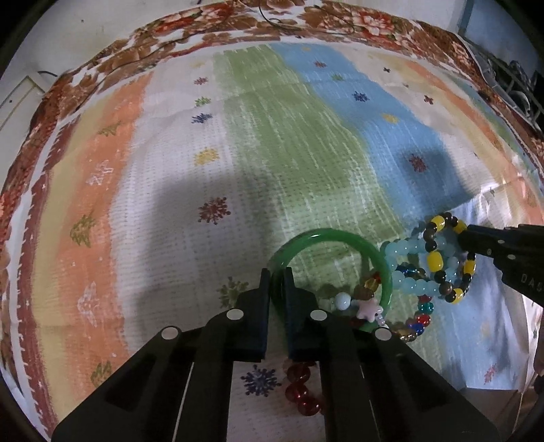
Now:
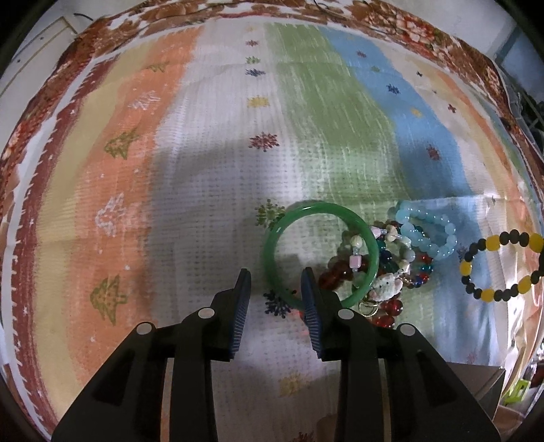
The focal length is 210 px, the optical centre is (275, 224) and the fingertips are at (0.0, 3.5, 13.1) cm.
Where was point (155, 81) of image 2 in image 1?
[108, 148]
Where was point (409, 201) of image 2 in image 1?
[395, 237]
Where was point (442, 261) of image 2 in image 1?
[443, 296]
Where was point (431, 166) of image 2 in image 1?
[418, 181]
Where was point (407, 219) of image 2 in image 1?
[395, 266]
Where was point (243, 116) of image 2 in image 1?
[191, 179]
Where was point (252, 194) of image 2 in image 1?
[210, 275]
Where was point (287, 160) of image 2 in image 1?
[242, 229]
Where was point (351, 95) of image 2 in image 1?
[311, 119]
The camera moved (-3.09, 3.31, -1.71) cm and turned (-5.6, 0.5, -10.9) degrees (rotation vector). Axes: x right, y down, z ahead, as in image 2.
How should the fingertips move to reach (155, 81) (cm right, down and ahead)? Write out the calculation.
Match in image 1: (108, 148)
Lens distortion: too large to triangulate
Depth by eye ≈ 18.3 cm
Right of the camera ≈ -15.0 cm
Down from the camera ≈ -17.8 cm
From the fingertips = (right, down, depth) - fingertips = (-15.0, -17.8, 18.3) - (0.0, 3.5, 13.1) = (-15.0, -21.3, 5.2) cm
Is that point where the fingertips would close? no
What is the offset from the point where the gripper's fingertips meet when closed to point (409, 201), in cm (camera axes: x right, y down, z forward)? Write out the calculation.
Match in image 1: (395, 237)
Lens distortion: too large to triangulate
Depth by eye ≈ 15.6 cm
Right of the camera ≈ 11.7 cm
Down from the camera ≈ -2.1 cm
From the fingertips = (right, down, depth) - fingertips = (11.7, -2.1, 15.6) - (0.0, 3.5, 13.1) = (11.7, -5.6, 2.5) cm
Is that point where the fingertips would close? no
